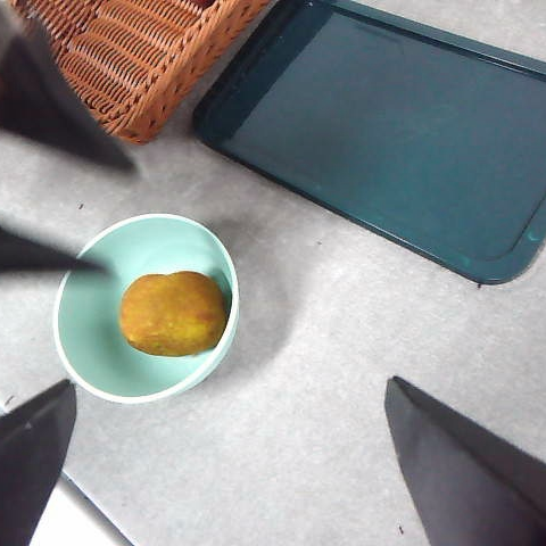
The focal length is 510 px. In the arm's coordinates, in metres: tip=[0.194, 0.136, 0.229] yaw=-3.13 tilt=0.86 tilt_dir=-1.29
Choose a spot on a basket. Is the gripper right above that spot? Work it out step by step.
Basket: pixel (131, 56)
Spot straight below the gripper: (332, 467)
Offset right in the picture ≈ -0.145 m
Offset up in the picture ≈ 0.338 m
Picture right, in the arm's axes = (cos(yaw), sin(yaw)) = (cos(-3.13), sin(-3.13)) = (-1.000, -0.012)
Picture up, in the arm's axes = (-sin(yaw), cos(yaw)) = (0.012, -1.000)
Move = offset right * picture right + offset up * picture up = -0.145 * (-1.000, -0.012) + 0.338 * (0.012, -1.000) = (0.149, -0.336) m
Target = tip + move = (0.194, 0.136) + (0.149, -0.336) = (0.343, -0.200) m
Distance to move = sqrt(0.149^2 + (-0.336)^2) = 0.368 m
Lined up (within 0.02 m)? 0.368 >= 0.02, so no
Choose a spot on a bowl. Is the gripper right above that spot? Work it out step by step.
Bowl: pixel (85, 341)
Spot straight below the gripper: (332, 467)
Offset right in the picture ≈ -0.140 m
Offset up in the picture ≈ 0.070 m
Picture right, in the arm's axes = (cos(yaw), sin(yaw)) = (cos(-3.13), sin(-3.13)) = (-1.000, -0.012)
Picture up, in the arm's axes = (-sin(yaw), cos(yaw)) = (0.012, -1.000)
Move = offset right * picture right + offset up * picture up = -0.140 * (-1.000, -0.012) + 0.070 * (0.012, -1.000) = (0.141, -0.068) m
Target = tip + move = (0.194, 0.136) + (0.141, -0.068) = (0.335, 0.068) m
Distance to move = sqrt(0.141^2 + (-0.068)^2) = 0.157 m
Lined up (within 0.02 m)? 0.157 >= 0.02, so no
